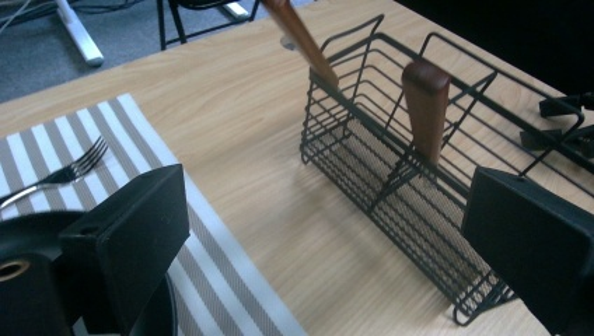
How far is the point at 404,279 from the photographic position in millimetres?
263

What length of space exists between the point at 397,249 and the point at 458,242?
6.2 cm

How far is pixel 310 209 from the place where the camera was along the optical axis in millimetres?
297

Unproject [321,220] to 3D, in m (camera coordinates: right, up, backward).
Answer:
(0.023, -0.050, -0.291)

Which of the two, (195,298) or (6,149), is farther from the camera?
(6,149)

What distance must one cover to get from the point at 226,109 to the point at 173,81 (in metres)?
0.09

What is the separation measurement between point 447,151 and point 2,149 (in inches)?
19.29

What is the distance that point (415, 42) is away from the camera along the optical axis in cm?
49.4

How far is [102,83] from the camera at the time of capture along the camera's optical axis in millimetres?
383

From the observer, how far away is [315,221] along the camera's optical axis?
289 mm

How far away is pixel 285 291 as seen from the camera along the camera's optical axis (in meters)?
0.25

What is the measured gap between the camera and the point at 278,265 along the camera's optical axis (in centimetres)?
26.1

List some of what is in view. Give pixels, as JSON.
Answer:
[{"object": "basket", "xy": [392, 168]}]

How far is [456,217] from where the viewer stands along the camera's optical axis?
0.986ft

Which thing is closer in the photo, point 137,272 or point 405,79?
point 137,272

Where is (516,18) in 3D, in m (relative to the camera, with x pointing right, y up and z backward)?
(0.778, 0.531, -1.070)

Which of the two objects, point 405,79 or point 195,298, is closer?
point 405,79

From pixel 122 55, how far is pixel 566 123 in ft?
5.39
